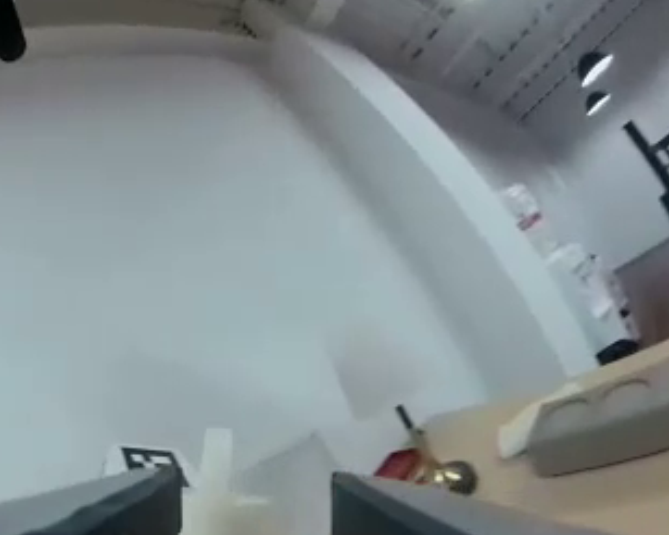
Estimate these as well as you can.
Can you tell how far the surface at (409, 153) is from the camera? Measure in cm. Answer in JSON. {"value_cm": 136.9}
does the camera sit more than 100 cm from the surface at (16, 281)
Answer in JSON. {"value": false}
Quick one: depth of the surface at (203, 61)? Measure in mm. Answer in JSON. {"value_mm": 1392}
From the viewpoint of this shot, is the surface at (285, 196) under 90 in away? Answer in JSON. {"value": true}
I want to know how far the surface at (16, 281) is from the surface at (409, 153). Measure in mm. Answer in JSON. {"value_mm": 1405}
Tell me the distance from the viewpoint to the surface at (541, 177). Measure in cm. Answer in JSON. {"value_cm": 429.3}
